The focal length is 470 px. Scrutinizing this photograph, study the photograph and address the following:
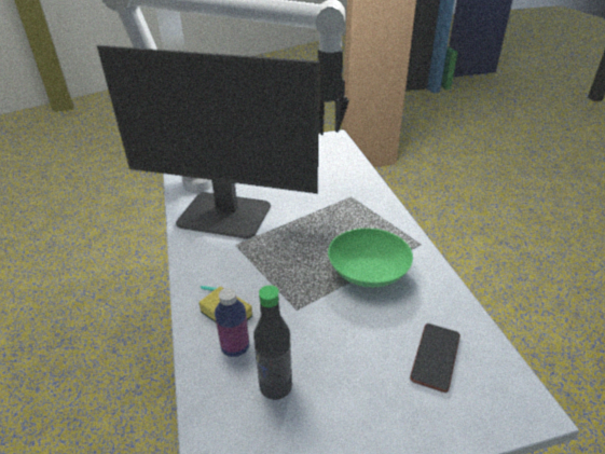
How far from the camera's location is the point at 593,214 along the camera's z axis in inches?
89.77

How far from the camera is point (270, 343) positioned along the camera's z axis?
2.398ft

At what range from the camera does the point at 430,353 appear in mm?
881

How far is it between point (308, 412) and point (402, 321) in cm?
27.8

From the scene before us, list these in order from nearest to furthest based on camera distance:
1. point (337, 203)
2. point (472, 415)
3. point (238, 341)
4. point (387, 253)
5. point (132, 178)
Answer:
point (472, 415) < point (238, 341) < point (387, 253) < point (337, 203) < point (132, 178)

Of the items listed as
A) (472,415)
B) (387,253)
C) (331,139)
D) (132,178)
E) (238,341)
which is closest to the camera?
(472,415)

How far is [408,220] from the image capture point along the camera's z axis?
123.5 centimetres

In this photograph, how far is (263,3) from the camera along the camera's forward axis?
1068 mm

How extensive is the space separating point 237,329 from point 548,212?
77.68 inches

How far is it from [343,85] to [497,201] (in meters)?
1.51

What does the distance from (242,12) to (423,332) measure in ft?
2.65

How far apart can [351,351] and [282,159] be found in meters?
0.47

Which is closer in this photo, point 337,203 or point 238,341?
point 238,341

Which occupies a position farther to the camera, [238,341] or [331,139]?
[331,139]

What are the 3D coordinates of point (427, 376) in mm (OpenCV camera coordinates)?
(224, 268, 839)

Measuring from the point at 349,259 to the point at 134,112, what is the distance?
24.67 inches

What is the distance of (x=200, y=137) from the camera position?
1130 mm

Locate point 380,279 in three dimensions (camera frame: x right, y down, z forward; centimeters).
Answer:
(17.3, 11.8, 104.6)

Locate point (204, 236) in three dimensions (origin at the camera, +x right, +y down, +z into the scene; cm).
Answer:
(-24.8, 2.5, 119.0)

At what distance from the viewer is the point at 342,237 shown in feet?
3.62

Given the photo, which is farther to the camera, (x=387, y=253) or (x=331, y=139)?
(x=331, y=139)

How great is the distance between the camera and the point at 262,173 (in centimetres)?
114.3

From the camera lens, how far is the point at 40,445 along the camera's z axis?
138.2cm
